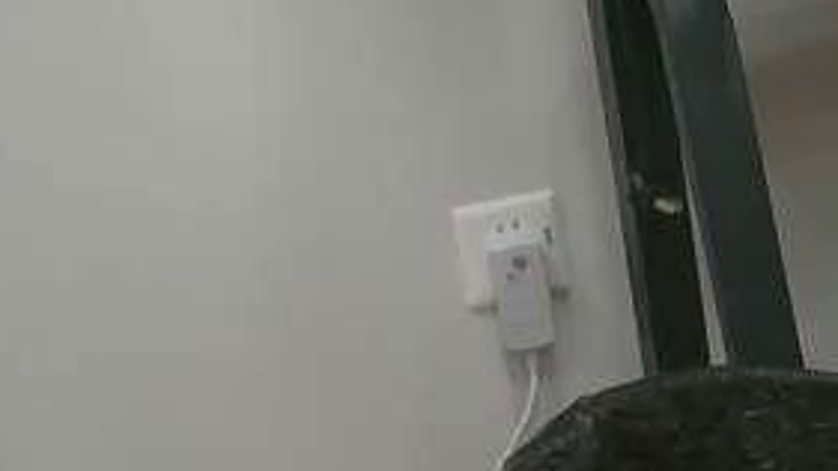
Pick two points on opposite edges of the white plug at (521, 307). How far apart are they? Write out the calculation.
Actual size ≈ 9.1 cm
Endpoints: (516, 238), (525, 351)
Size in the image = √((525 − 516)² + (351 − 238)²) = 113 px
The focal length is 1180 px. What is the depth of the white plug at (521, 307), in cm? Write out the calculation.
Depth = focal length × actual size ÷ size in the image = 1180 × 9.1 ÷ 113 = 95.0 cm
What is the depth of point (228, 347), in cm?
97.0
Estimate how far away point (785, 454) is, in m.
0.274
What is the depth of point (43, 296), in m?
0.950
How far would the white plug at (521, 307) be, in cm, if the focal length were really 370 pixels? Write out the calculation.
Depth = focal length × actual size ÷ size in the image = 370 × 9.1 ÷ 113 = 29.8 cm
